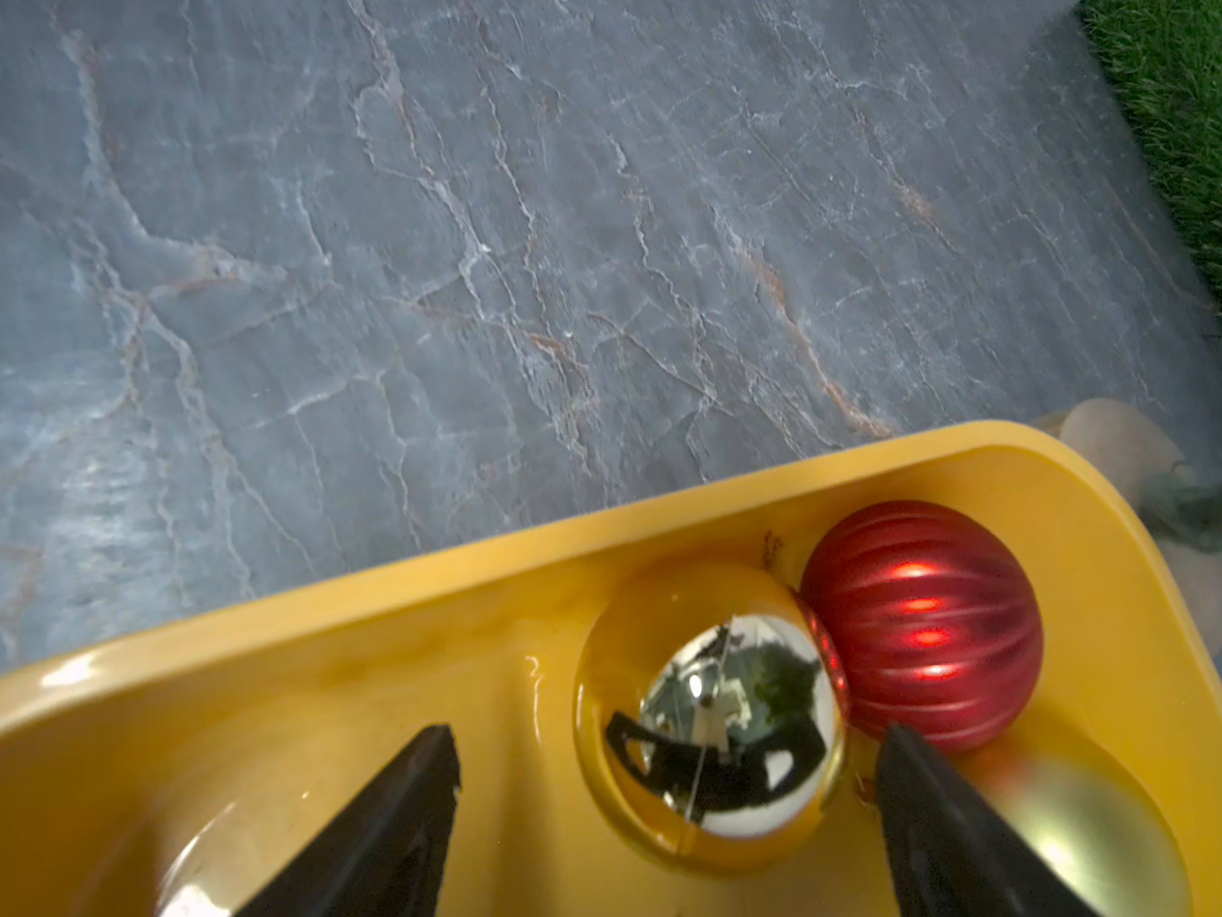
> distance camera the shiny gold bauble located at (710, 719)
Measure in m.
0.101
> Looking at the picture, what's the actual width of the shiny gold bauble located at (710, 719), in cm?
5.3
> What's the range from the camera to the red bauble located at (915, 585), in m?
0.127
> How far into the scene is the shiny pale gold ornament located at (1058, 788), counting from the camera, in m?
0.127
